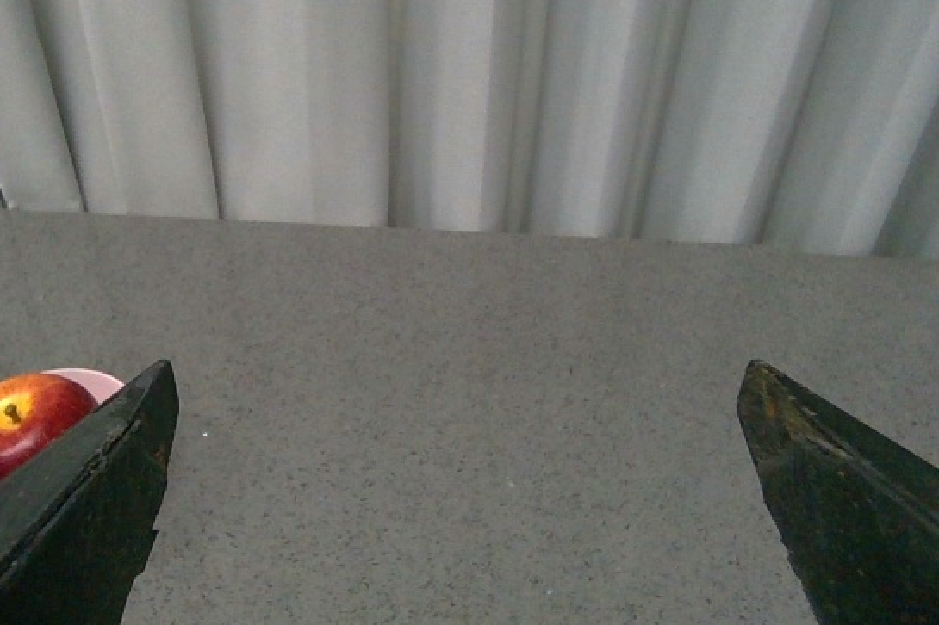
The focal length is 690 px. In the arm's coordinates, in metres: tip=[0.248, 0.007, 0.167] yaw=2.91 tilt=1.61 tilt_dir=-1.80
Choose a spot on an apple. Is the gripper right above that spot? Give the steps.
Apple: at (30, 408)
Where the gripper would land: below the picture
Gap right in the picture ≈ -0.209 m
Gap up in the picture ≈ 0.205 m
Picture right, in the arm's axes = (cos(yaw), sin(yaw)) = (cos(2.91), sin(2.91)) = (-0.973, 0.230)
Picture up, in the arm's axes = (-sin(yaw), cos(yaw)) = (-0.230, -0.973)
Move = gap right * picture right + gap up * picture up = -0.209 * (-0.973, 0.230) + 0.205 * (-0.230, -0.973) = (0.156, -0.248) m
Target = tip + move = (0.248, 0.007) + (0.156, -0.248) = (0.404, -0.241) m
Distance to move = sqrt(0.156^2 + (-0.248)^2) = 0.293 m
Lined up (within 0.02 m)? 0.293 >= 0.02, so no
